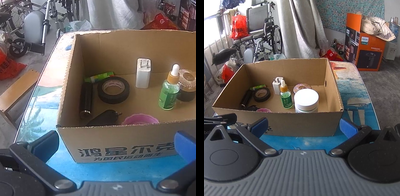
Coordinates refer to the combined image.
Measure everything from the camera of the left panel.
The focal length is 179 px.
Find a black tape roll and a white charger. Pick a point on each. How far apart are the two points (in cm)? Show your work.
Black tape roll: at (113, 89), depth ≈ 37.9 cm
White charger: at (142, 73), depth ≈ 36.3 cm
Gap across the image ≈ 7.0 cm
Depth gap = 37.9 − 36.3 = 1.6 cm
Straight-line distance = √(gap across the image² + depth gap²) = √(7.0² + 1.6²) = 7.2 cm
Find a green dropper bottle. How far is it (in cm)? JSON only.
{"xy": [169, 91], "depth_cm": 31.7}
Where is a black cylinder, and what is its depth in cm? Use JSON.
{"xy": [85, 100], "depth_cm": 34.2}
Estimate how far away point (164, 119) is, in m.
0.334
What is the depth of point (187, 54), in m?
0.391
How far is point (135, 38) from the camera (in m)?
0.358
